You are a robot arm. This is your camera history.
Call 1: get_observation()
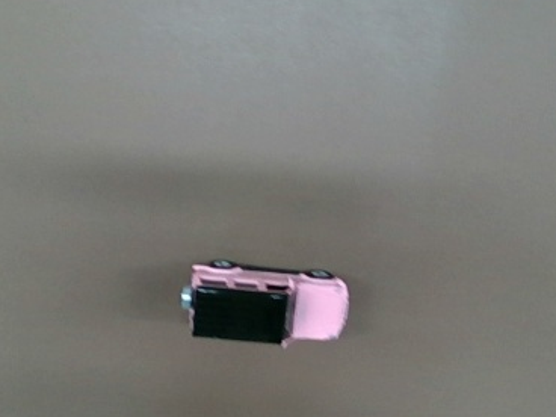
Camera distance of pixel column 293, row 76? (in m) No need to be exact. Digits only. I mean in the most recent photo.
0.45

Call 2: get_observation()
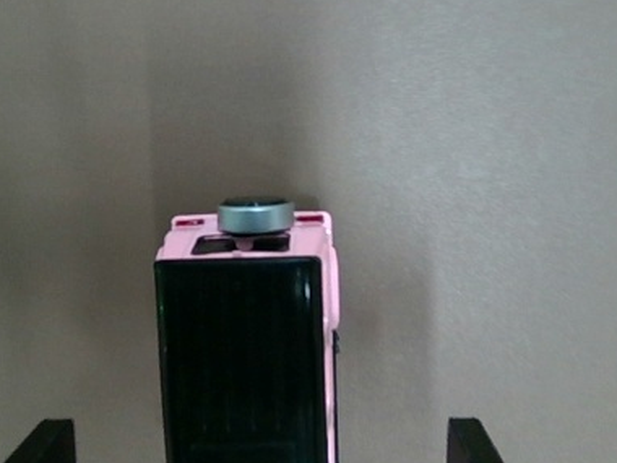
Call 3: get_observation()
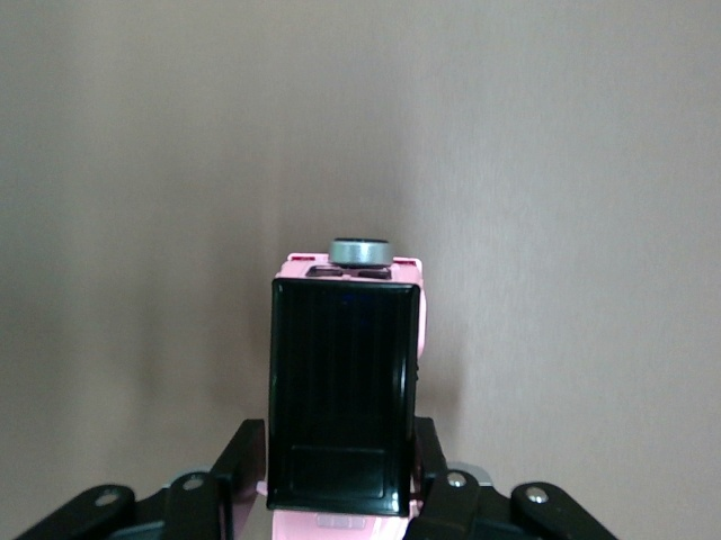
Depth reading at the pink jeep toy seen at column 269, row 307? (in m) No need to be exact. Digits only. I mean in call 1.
0.44

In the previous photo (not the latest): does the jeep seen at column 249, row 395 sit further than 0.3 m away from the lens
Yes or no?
No.

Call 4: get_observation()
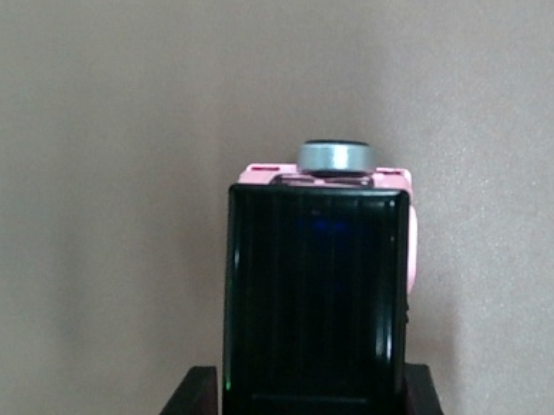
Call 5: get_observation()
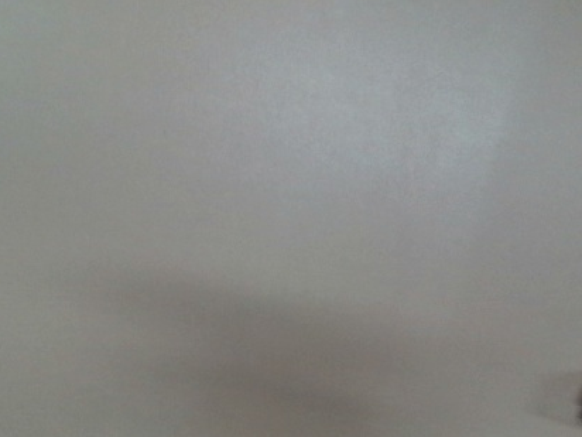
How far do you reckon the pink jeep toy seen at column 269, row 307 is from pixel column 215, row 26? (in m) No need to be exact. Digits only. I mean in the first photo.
0.21

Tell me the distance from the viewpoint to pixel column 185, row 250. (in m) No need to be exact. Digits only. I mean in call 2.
0.16

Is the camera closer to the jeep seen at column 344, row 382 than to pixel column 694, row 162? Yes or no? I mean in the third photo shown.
Yes.

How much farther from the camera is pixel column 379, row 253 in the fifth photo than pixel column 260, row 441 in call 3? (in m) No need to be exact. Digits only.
0.38

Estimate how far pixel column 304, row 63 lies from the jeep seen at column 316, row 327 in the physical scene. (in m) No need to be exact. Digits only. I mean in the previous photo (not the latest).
0.09

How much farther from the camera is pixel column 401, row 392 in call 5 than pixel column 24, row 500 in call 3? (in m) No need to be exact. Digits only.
0.36

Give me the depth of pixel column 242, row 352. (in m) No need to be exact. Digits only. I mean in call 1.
0.50

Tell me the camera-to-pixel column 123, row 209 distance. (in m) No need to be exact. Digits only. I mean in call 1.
0.47

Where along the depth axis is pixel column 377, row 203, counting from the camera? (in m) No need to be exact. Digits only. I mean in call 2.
0.20

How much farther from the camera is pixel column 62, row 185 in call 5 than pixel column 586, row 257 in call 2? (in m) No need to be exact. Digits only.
0.35

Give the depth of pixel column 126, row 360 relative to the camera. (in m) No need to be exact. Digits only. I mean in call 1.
0.50

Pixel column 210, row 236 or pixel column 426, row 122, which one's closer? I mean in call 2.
pixel column 210, row 236

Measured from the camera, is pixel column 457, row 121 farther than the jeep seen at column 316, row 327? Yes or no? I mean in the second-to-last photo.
Yes.

